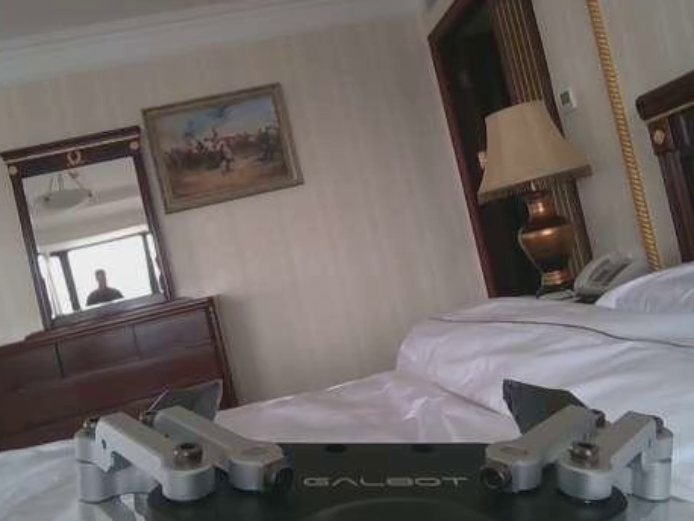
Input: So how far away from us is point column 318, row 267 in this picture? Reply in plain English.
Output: The depth is 346 cm.
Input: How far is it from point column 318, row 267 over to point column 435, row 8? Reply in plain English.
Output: My estimate is 164 cm.
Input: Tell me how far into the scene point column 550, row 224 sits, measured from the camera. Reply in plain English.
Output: I'd say 226 cm.
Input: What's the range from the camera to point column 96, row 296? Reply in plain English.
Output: The camera is 321 cm from point column 96, row 296.
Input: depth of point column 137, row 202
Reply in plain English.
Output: It's about 326 cm away.
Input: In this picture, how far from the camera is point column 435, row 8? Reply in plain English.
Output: 340 cm or so.
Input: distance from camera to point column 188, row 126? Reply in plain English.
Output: Maybe 336 cm.
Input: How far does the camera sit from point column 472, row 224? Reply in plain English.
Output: I'd say 359 cm.
